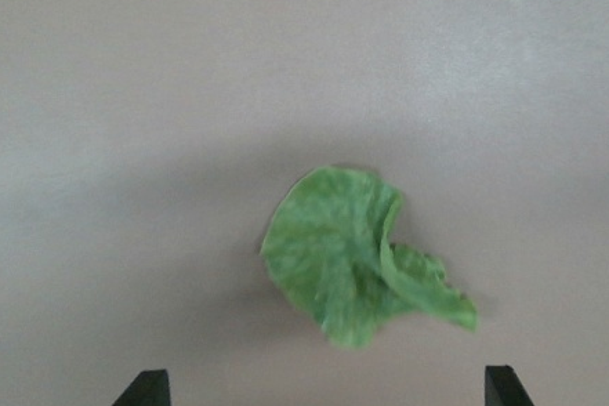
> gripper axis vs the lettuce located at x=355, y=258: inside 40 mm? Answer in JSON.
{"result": true}
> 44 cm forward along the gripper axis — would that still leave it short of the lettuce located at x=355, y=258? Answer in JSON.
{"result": false}
